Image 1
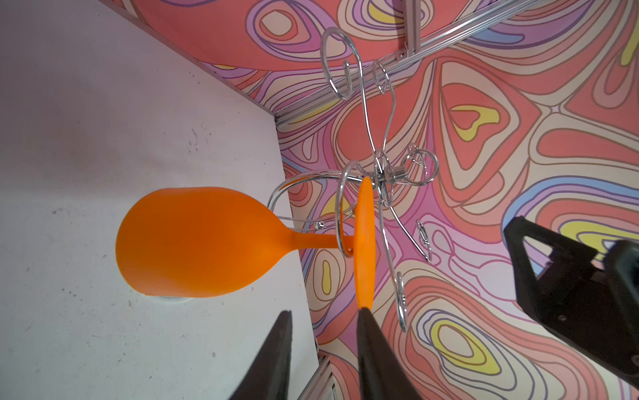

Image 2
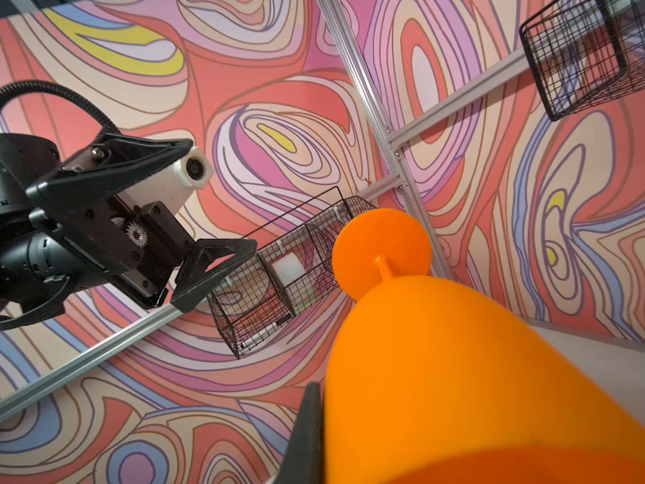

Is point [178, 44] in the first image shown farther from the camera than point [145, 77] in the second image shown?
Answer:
No.
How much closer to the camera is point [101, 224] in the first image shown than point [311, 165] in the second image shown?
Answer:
0.390 m.
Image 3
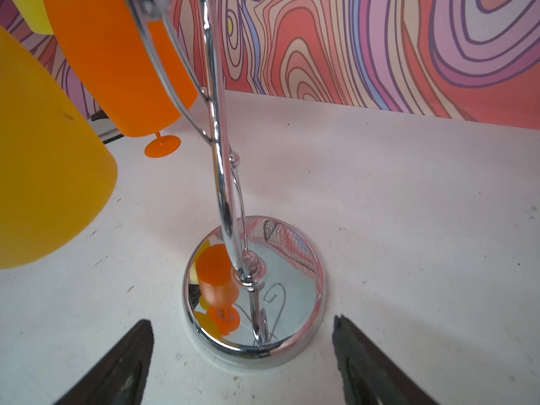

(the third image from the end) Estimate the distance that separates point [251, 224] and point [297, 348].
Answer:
0.517 m.
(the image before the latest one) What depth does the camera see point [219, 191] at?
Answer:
0.587 m.
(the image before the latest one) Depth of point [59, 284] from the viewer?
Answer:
0.202 m.
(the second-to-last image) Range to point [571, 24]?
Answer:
0.332 m.
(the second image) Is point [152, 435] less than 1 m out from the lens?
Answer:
Yes.
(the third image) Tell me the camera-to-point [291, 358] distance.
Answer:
0.197 m.
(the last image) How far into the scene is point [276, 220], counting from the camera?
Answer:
0.297 m.
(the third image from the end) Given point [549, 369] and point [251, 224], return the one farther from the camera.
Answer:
Point [549, 369].
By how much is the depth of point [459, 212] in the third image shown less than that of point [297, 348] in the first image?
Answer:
0.252 m.
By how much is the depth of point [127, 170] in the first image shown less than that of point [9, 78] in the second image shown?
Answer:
0.163 m.
